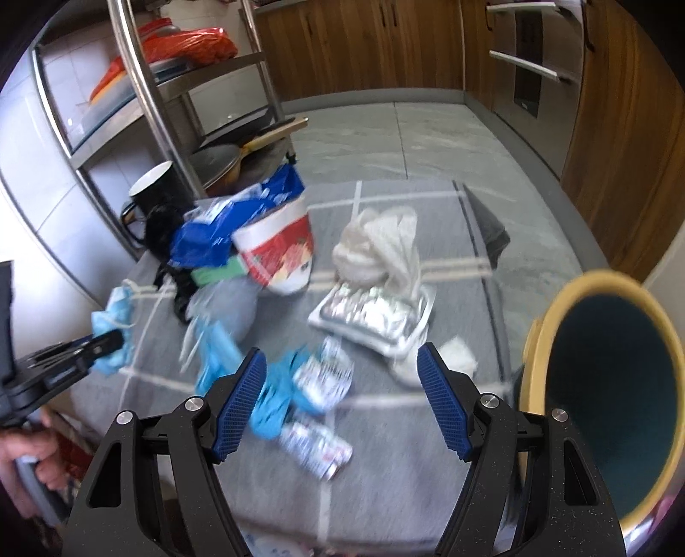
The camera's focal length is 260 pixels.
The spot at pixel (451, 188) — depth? 316 mm from the camera.
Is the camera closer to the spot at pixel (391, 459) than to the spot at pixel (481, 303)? yes
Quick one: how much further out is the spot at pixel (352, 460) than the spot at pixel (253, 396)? Estimated 62 mm.
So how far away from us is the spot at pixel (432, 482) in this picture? Close to 135 mm.
